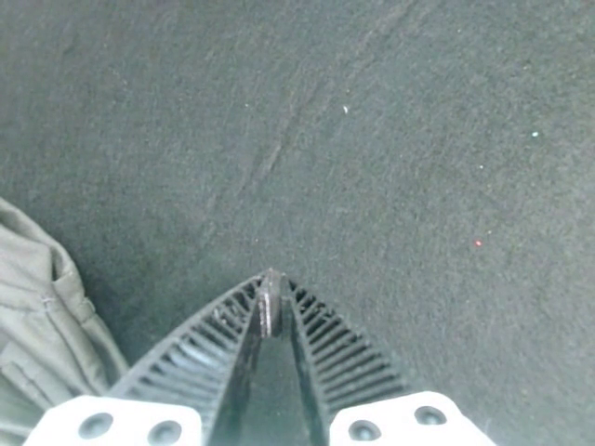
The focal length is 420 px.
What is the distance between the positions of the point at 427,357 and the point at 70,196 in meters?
0.162

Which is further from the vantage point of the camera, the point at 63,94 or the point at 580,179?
the point at 63,94

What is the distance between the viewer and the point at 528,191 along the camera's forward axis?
0.460 feet

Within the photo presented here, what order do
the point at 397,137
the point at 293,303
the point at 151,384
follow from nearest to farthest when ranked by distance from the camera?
the point at 151,384 → the point at 293,303 → the point at 397,137

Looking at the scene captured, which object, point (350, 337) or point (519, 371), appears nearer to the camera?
point (350, 337)

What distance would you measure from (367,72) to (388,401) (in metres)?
0.123

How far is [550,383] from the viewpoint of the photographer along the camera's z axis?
0.130 meters

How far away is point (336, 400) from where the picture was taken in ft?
0.271

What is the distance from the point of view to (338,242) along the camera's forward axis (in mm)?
153

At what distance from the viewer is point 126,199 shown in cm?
17.8

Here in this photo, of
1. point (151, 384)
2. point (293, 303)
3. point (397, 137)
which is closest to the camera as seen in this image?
point (151, 384)

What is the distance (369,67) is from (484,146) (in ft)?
0.171

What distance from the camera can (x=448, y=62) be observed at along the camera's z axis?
15.4cm

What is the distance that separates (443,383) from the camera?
5.42 inches

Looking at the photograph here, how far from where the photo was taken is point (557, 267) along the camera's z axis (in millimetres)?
135

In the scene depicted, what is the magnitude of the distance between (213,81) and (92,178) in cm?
6.8

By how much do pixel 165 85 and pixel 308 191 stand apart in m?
0.081

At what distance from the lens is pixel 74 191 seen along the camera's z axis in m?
0.186

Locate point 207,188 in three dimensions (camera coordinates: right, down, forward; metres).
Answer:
(-0.040, -0.014, 0.170)

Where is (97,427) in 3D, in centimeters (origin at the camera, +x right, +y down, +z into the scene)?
(-3.7, 3.6, 7.4)

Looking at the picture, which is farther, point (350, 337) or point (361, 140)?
point (361, 140)

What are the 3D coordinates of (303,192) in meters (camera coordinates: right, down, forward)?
(-0.001, -0.012, 0.160)

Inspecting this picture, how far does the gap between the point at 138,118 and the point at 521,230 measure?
0.158 meters
